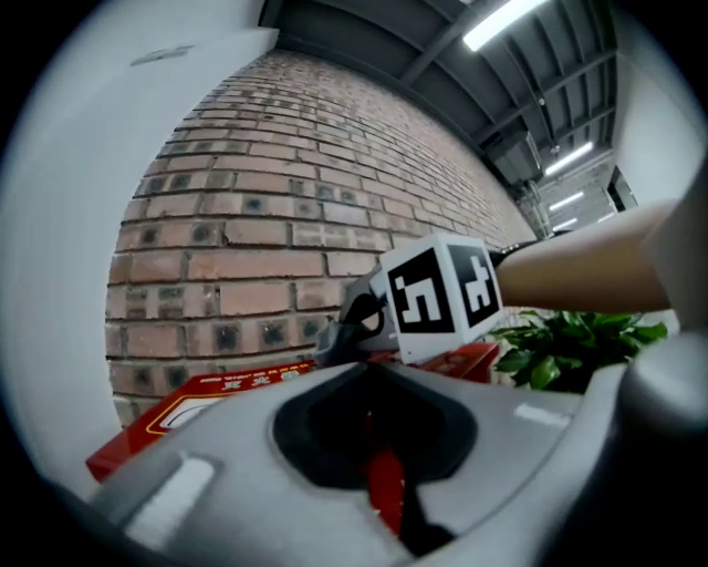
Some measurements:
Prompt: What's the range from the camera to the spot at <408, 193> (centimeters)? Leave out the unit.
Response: 52

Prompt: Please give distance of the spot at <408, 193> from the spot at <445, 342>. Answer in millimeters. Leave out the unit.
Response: 556

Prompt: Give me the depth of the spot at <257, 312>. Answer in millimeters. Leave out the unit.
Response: 237

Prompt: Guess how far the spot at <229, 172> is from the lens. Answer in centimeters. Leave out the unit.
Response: 26

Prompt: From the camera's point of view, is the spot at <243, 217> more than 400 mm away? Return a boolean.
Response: false

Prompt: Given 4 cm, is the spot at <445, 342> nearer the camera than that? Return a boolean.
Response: false

